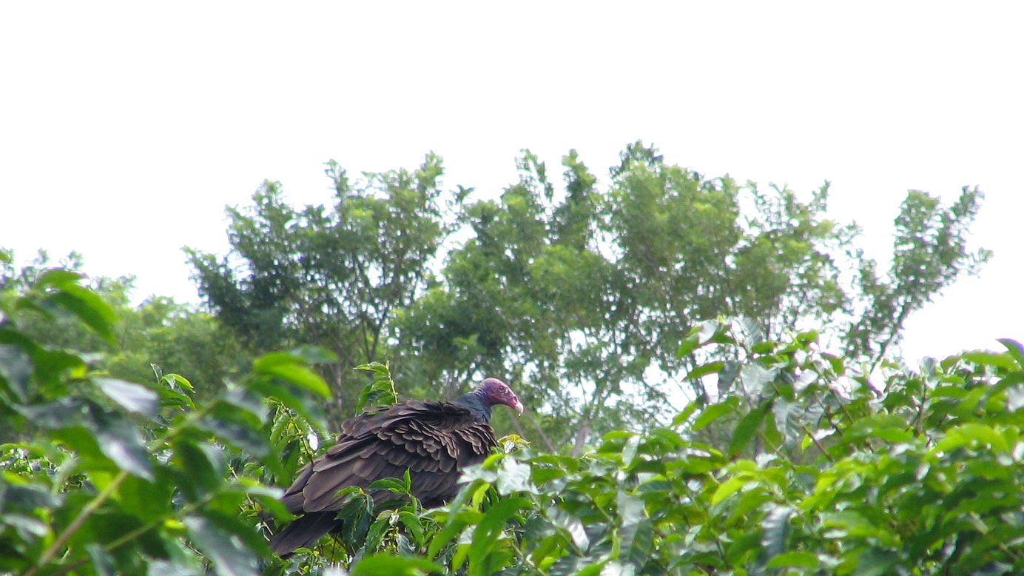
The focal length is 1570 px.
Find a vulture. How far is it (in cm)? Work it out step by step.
Position in the image: (394, 454)
Edge pixels: (269, 542), (513, 394)
Apparent size = sqrt((513 - 269)^2 + (542 - 394)^2) = 285 px
Real size: about 62.0 cm
Distance from the camera = focal length * real size / apparent size = 1570 * 62.0 / 285 = 341.5 cm
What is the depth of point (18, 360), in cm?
138.6
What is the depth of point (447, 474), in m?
3.474
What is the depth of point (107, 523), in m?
1.406
